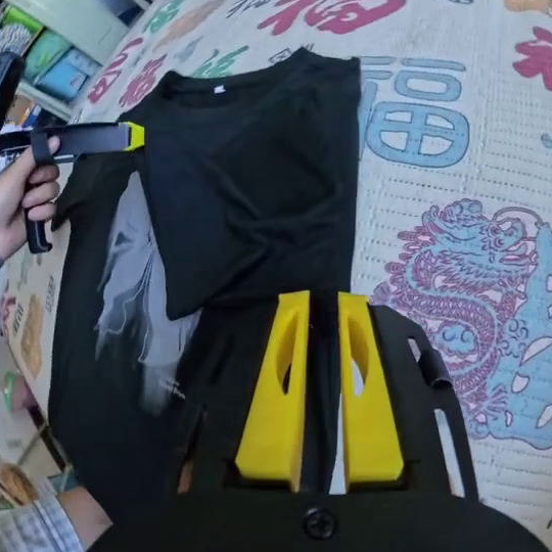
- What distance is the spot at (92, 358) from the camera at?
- 326 mm.
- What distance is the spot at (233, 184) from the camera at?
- 248 mm.
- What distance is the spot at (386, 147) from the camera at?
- 195 mm.
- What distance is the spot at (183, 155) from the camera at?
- 285 mm.
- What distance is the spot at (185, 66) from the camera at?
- 366 mm.
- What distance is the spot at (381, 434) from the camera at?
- 59 mm.
